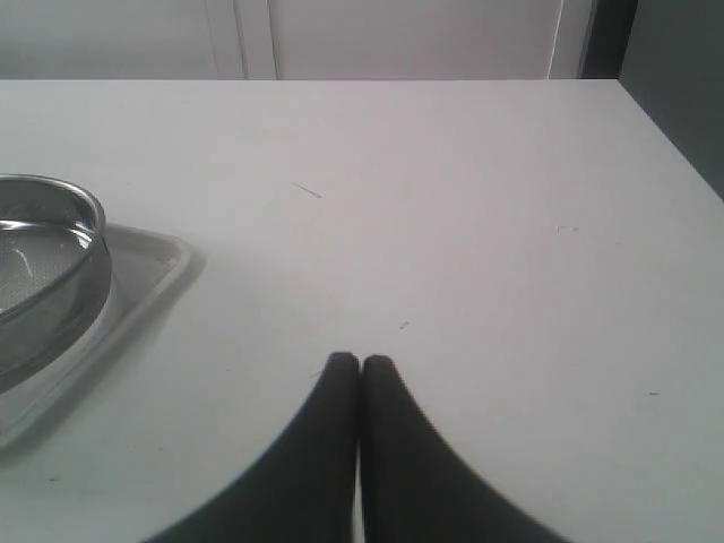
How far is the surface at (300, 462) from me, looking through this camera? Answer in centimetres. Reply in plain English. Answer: Relative to the camera, the surface at (300, 462) sits at a depth of 7.6 centimetres.
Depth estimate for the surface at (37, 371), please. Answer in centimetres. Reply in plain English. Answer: From the viewpoint of this photo, the surface at (37, 371) is 31.3 centimetres away.
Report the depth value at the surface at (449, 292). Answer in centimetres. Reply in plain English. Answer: The distance between the lens and the surface at (449, 292) is 37.6 centimetres.
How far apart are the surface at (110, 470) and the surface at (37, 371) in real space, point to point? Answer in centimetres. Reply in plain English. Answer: Going straight from the surface at (110, 470) to the surface at (37, 371) covers 7.9 centimetres.
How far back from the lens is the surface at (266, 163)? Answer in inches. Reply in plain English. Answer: The distance between the lens and the surface at (266, 163) is 20.8 inches.
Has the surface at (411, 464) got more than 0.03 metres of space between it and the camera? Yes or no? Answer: yes
